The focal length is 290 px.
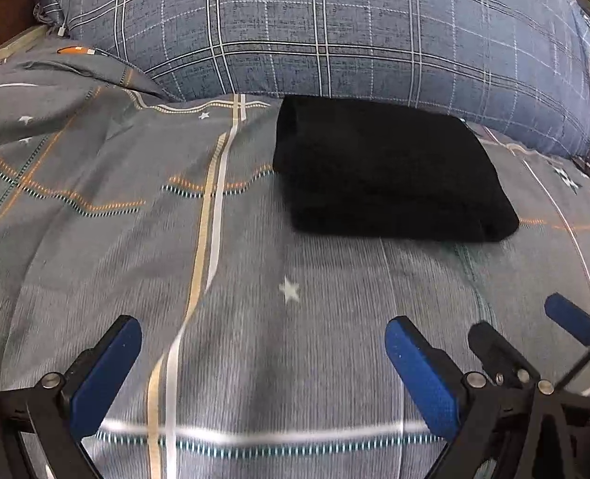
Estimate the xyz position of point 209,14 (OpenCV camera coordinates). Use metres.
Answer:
(-0.116, -0.331, 0.315)

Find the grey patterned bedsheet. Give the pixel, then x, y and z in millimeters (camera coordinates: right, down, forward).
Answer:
(247, 292), at (-30, 35, 183)

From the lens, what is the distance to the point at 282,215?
0.220 metres

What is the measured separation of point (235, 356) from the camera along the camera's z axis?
16.2cm

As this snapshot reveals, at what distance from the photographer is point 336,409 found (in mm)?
152

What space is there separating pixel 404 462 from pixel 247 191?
0.802 ft

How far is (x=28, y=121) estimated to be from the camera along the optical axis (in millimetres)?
179

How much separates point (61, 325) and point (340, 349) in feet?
0.647

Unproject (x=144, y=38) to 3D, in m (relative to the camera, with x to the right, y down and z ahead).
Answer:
(-0.223, -0.311, 0.320)

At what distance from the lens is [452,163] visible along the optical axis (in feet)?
0.703

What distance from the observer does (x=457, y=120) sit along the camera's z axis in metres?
0.265

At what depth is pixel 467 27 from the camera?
0.331m

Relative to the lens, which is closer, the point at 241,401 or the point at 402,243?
the point at 241,401

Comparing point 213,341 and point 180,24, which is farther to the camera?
point 180,24

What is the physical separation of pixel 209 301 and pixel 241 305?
0.020 metres

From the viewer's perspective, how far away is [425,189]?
0.190 metres

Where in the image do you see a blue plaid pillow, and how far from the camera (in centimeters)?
(312, 11), 32.7 centimeters

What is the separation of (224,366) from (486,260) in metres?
0.230

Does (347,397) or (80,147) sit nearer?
(347,397)

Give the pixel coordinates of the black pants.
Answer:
[387,171]
